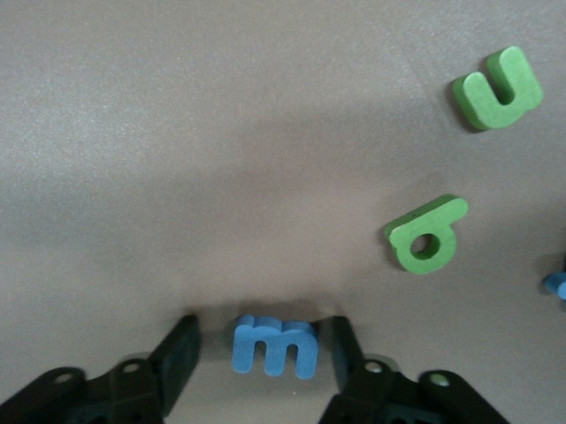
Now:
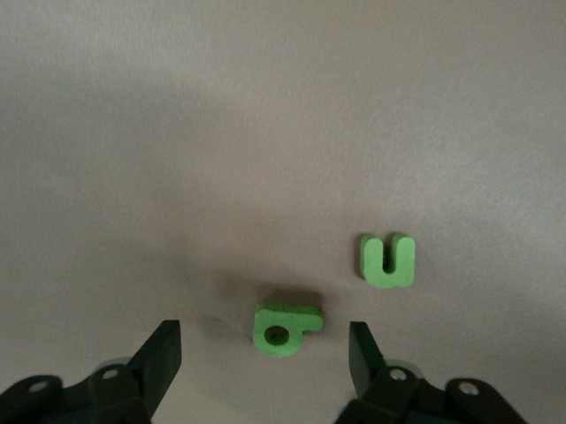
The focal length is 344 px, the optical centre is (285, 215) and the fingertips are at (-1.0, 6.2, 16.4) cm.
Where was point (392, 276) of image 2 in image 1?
[514, 103]
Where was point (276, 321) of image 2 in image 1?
[415, 231]
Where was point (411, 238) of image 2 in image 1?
[513, 45]
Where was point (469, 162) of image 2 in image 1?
out of view
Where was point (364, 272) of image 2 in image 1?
[480, 119]
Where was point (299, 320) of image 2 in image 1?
[439, 215]
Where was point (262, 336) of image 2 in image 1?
[410, 256]
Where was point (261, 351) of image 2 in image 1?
[417, 271]
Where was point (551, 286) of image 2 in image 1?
out of view
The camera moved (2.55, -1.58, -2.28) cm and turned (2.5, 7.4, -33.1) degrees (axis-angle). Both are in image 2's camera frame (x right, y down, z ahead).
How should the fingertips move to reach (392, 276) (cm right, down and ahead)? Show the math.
Same point in image 1: (514, 103)
Lens distortion: small
Corrected for the turn = (514, 103) rotated by (-2.5, -7.4, 33.1) degrees = (473, 246)
Parallax in x = 473 − 392 = 81 px
Pixels from centre = 473 − 285 = 188 px
Depth = (focal length × move right − pixels from centre × move ahead) ÷ parallax = (344 × 2.55 − 188 × (-2.28)) ÷ 81 = (877.2 − (-428.64)) ÷ 81 = 1305.84 ÷ 81 = 16.1 cm
Right of the camera = (x − centre x) × depth ÷ focal length = (392 − 285) × 16.1 ÷ 344 = 5.0 cm
Down from the camera = (y − centre y) × depth ÷ focal length = (276 − 215) × 16.1 ÷ 344 = 2.9 cm
From the fingertips = (right, down, depth) − fingertips = (5.0, 2.9, 16.1) − (-1.0, 6.2, 16.4) = (6.0, -3.3, -0.3) cm
Would closing now pinch that exact spot? no
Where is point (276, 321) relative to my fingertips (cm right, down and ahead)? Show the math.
Same point in image 1: (415, 231)
Lens distortion: small
Corrected for the turn = (415, 231) rotated by (-2.5, -7.4, 33.1) degrees = (337, 299)
Parallax in x = 337 − 276 = 61 px
Pixels from centre = 337 − 285 = 52 px
Depth = (focal length × move right − pixels from centre × move ahead) ÷ parallax = (344 × 2.55 − 52 × (-2.28)) ÷ 61 = (877.2 − (-118.56)) ÷ 61 = 995.76 ÷ 61 = 16.3 cm
Right of the camera = (x − centre x) × depth ÷ focal length = (276 − 285) × 16.3 ÷ 344 = -0.4 cm
Down from the camera = (y − centre y) × depth ÷ focal length = (321 − 215) × 16.3 ÷ 344 = 5.0 cm
From the fingertips = (right, down, depth) − fingertips = (-0.4, 5.0, 16.3) − (-1.0, 6.2, 16.4) = (0.6, -1.2, -0.1) cm
Would closing now pinch that exact spot? maybe
